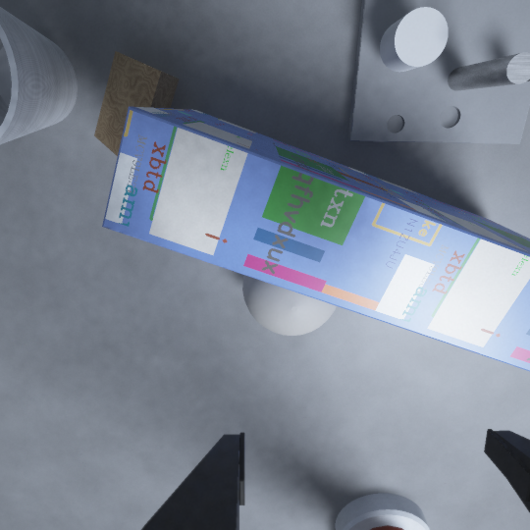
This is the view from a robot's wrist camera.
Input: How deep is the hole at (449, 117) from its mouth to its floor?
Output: 0.003 m.
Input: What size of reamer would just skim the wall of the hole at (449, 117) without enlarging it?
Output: 0.013 m.
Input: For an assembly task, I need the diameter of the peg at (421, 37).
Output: 0.028 m.
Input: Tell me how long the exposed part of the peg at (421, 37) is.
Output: 0.029 m.
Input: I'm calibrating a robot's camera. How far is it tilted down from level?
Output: 69°.
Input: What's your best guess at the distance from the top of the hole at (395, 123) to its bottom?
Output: 0.004 m.
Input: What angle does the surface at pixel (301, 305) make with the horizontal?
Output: 9°.
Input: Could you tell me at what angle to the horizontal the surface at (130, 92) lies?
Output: 48°.
